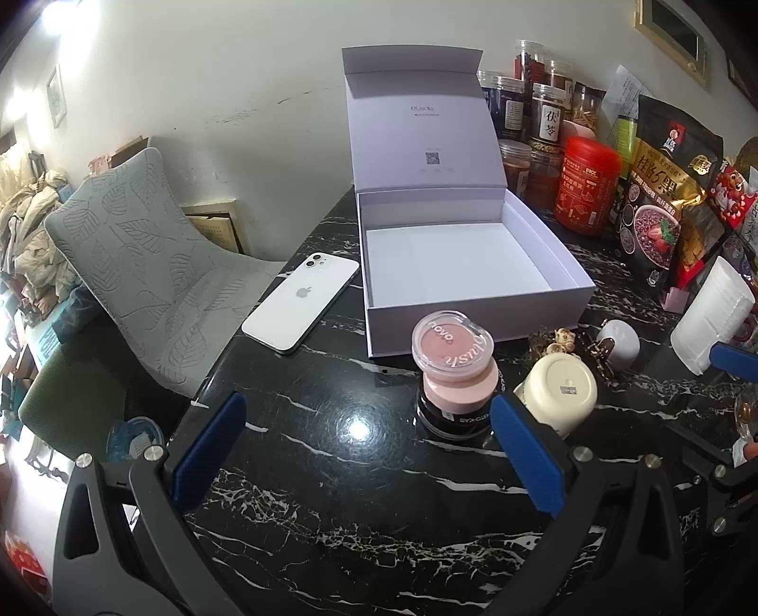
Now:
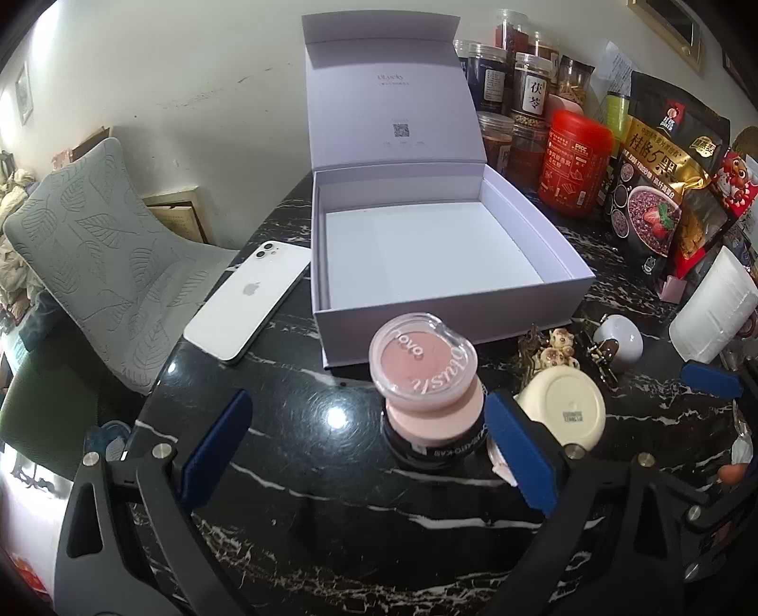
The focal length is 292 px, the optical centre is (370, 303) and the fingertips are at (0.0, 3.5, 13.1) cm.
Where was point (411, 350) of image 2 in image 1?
[444, 336]
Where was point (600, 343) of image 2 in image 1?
[599, 342]
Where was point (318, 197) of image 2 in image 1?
[361, 216]
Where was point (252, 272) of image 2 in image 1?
[303, 278]
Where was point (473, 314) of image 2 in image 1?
[493, 315]
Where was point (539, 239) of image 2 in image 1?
[551, 255]
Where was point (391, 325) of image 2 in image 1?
[428, 318]
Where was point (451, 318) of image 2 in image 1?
[475, 316]
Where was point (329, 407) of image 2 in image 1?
[372, 389]
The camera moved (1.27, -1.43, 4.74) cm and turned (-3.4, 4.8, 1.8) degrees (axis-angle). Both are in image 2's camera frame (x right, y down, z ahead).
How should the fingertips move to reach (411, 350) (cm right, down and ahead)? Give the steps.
Match in image 1: (444, 336)
Lens distortion: small
With the camera's turn undone = (444, 336) rotated by (3.4, -4.8, -1.8) degrees = (419, 316)
Parallax in y = 316 - 350 = -34 px
Pixels from centre = 316 - 303 = 13 px
Depth = (focal length * move down - pixels from centre * move ahead) / parallax = (292 * (-1.43) - 13 * 4.74) / (-34) = (-417.56 - 61.62) / (-34) = -479.18 / (-34) = 14.1 cm
Right of the camera = (x - centre x) * depth / focal length = (411 - 370) * 14.1 / 292 = 2.0 cm
Down from the camera = (y - centre y) * depth / focal length = (350 - 303) * 14.1 / 292 = 2.3 cm
From the fingertips = (right, down, depth) - fingertips = (2.0, 2.3, 14.1) - (0.0, 3.5, 13.1) = (2.0, -1.2, 1.0) cm
Would closing now pinch that exact spot? maybe
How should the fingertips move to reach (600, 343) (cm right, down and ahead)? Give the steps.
Match in image 1: (599, 342)
Lens distortion: too large to triangulate
Depth by eye ≈ 16.5 cm
Right of the camera ≈ 17.2 cm
Down from the camera ≈ 3.0 cm
From the fingertips = (right, down, depth) - fingertips = (17.2, 3.0, 16.5) - (0.0, 3.5, 13.1) = (17.2, -0.5, 3.4) cm
Would closing now pinch that exact spot? no
